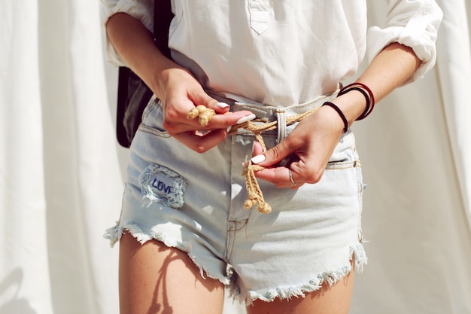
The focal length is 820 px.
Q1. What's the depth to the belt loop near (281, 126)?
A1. 4.2 feet.

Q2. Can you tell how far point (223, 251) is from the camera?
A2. 4.3 feet.

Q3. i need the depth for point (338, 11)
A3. 4.2 feet.

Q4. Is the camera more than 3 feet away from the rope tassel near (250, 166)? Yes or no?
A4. Yes.

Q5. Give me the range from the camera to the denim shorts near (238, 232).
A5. 4.3 feet.

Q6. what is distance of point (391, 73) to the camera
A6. 4.4 feet.

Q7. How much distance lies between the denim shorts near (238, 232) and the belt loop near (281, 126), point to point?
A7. 0.6 feet.

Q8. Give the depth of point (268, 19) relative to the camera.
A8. 4.2 feet.

